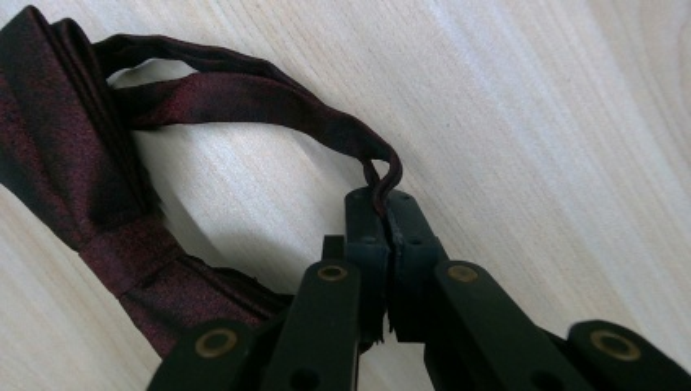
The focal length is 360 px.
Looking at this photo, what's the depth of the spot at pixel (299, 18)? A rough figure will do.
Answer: 11cm
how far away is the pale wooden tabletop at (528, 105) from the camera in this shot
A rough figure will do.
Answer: 11cm
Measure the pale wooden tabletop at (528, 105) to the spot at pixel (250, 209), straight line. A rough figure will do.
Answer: 9cm
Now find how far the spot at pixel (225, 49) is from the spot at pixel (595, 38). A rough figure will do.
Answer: 11cm
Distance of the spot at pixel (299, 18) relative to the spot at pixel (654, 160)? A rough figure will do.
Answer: 12cm
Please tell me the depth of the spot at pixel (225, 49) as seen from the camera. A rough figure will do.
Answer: 10cm
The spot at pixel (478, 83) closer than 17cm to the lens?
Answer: yes
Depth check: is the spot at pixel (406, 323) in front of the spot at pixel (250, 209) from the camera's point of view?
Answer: yes
